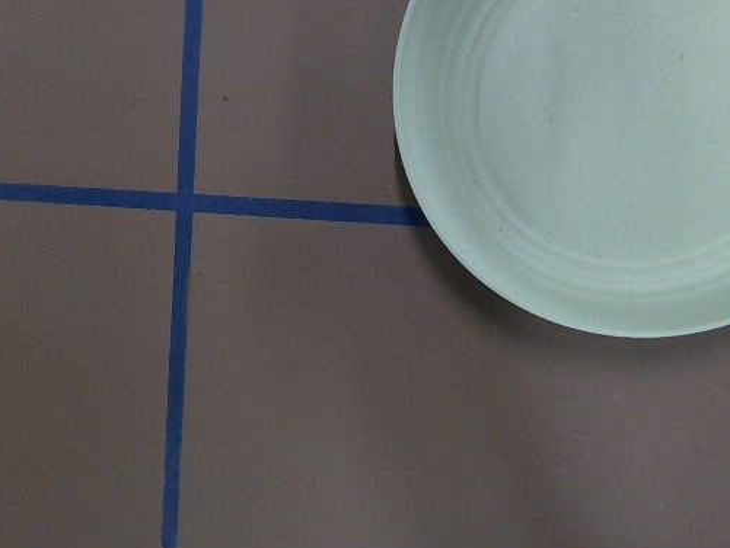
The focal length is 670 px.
- quick check: the surface at [491, 378] or the surface at [66, 496] closer to cam?
= surface at [491, 378]
- Find the distance between the surface at [77, 165] and the surface at [691, 233]. [cm] Digits only.
= 33.5
- Depth reading at the surface at [589, 362]? [cm] Digits only.
= 34.4
